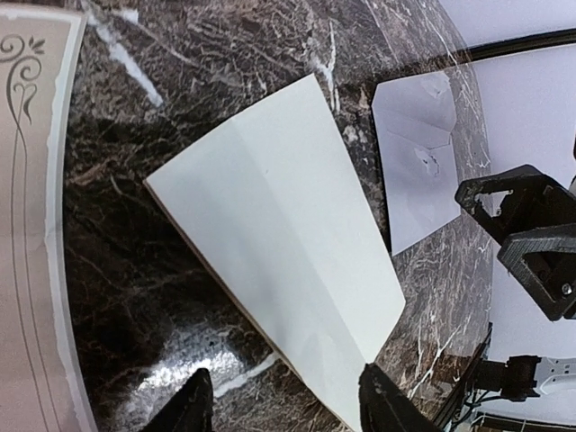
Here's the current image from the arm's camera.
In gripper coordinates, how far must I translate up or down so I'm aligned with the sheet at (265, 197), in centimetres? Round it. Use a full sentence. The gripper's vertical error to the sheet at (265, 197), expressed in its own frame, is 4 cm up.
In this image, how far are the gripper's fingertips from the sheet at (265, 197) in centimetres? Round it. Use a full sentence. The gap from the gripper tips to the sheet at (265, 197) is around 8 cm.
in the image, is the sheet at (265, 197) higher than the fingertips Yes.
